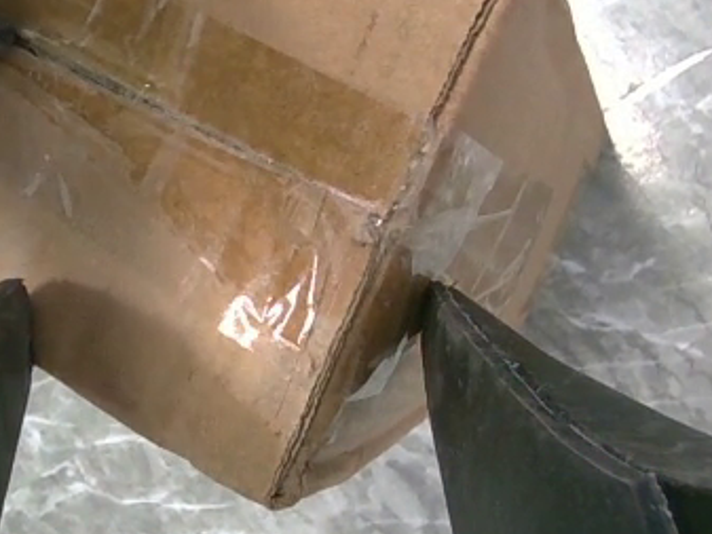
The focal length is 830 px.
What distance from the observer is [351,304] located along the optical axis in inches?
4.86

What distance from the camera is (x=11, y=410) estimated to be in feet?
0.43

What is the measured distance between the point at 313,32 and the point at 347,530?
10.55 inches

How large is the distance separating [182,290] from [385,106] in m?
0.04

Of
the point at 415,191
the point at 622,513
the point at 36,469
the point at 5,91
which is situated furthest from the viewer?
the point at 36,469

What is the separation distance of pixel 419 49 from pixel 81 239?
0.216 feet

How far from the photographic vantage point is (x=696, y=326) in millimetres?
310

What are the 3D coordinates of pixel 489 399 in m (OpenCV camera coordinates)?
(0.017, 0.017, 0.111)

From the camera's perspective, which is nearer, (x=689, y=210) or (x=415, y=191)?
(x=415, y=191)

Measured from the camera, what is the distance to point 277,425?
12.7 cm

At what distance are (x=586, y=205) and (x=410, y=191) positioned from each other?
0.705 ft

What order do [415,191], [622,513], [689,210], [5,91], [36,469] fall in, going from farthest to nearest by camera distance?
[36,469] > [689,210] > [5,91] > [415,191] > [622,513]

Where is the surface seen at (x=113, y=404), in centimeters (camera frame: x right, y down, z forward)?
(-4.1, 2.3, 13.7)

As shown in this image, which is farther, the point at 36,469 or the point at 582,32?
the point at 36,469

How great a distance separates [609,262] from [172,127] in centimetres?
22.3

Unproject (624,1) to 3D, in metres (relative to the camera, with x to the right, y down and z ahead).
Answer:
(0.100, -0.100, 0.318)

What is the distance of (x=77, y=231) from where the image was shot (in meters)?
0.14

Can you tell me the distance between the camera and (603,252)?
320mm

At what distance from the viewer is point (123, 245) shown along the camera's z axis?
0.14 meters

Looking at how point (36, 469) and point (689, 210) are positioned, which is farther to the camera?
point (36, 469)

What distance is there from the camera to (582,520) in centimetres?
8.2

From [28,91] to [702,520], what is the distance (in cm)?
12.9

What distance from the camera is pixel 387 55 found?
0.12 m
